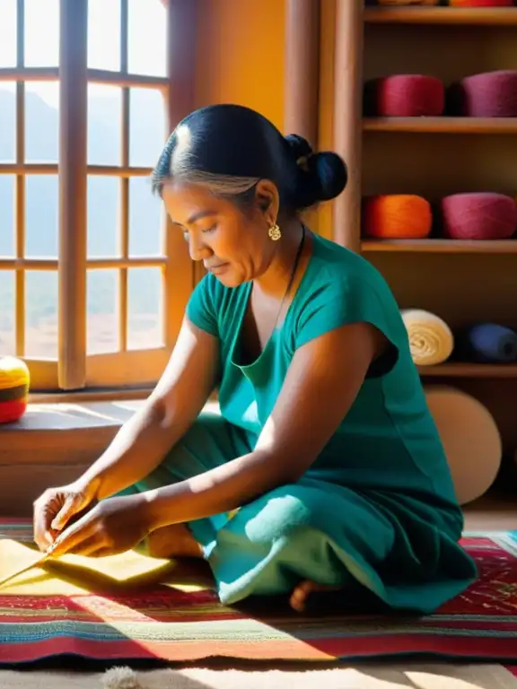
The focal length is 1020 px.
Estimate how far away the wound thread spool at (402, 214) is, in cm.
347.9
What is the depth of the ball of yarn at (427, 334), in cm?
340.4
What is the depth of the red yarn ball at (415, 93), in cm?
344.5
